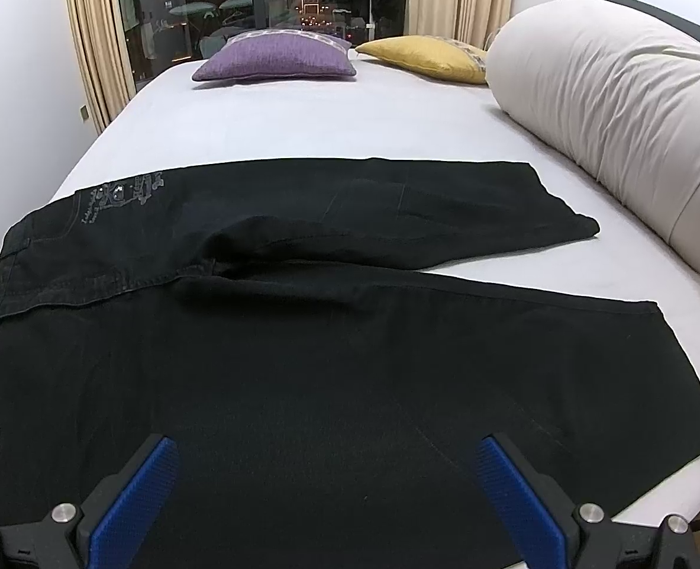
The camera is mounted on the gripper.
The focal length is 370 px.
Give me the depth of the purple cushion at (x=278, y=62). Reply in plain English.

Roughly 854 millimeters from the viewpoint.

Find the depth of the yellow cushion at (x=429, y=57). Reply in plain English.

It's roughly 928 millimeters from the lens.

What's the range from the camera to pixel (x=42, y=159)? Reply in plain English.

Somewhere near 1338 millimeters.

How far back from the lens is pixel (x=31, y=358)? Reply in plain English.

Around 206 millimeters.

